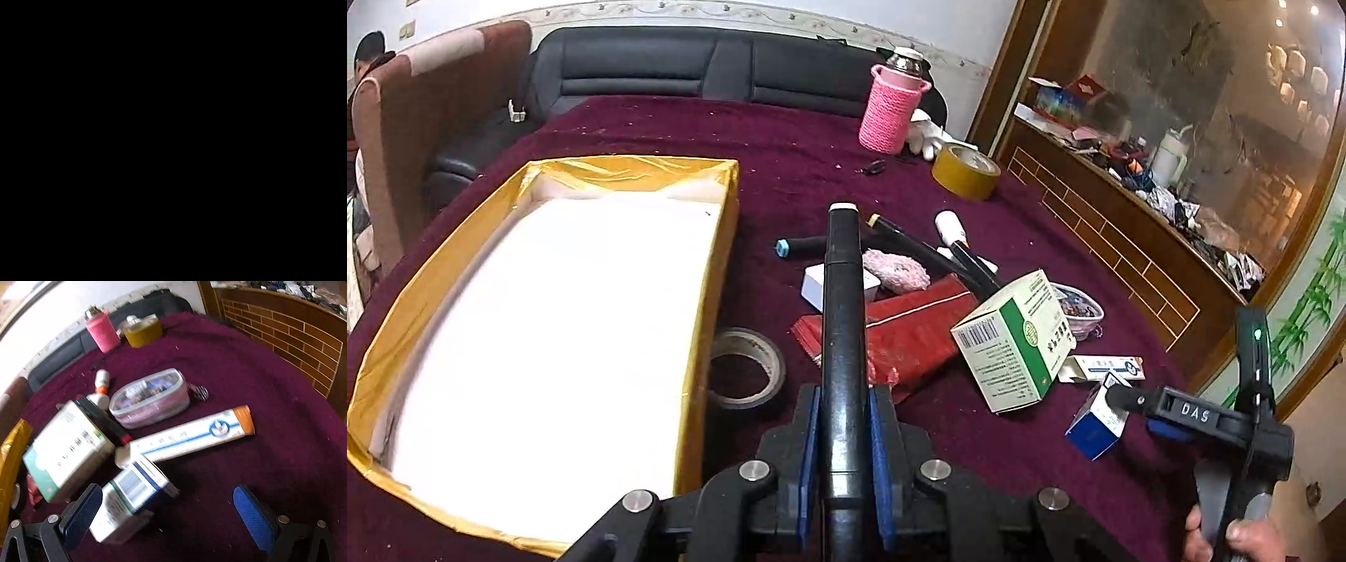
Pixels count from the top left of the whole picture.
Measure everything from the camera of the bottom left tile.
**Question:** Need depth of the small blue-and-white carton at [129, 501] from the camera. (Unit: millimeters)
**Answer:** 100 millimeters.

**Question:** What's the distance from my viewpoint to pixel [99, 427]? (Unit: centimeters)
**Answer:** I'd estimate 20.2 centimeters.

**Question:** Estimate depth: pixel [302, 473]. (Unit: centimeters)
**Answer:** It's about 10.6 centimeters away.

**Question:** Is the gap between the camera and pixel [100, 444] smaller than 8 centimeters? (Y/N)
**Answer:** N.

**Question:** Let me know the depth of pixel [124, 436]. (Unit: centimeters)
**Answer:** It's 17.8 centimeters away.

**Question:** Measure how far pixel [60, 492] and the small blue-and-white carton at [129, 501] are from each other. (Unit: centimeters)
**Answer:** Straight line: 9.1 centimeters.

